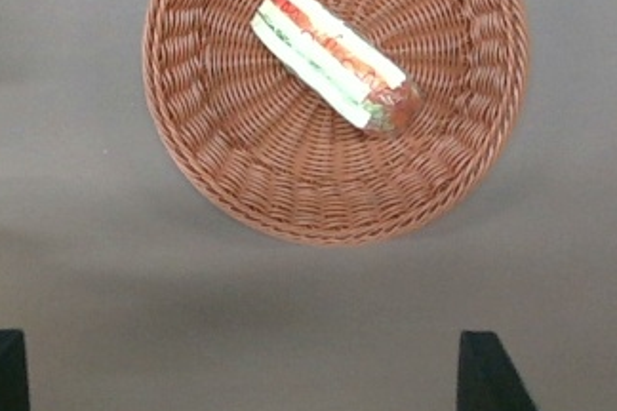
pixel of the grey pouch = Not in frame
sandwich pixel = <332, 56>
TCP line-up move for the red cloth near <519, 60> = Can't see any red cloth
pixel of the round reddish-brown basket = <204, 118>
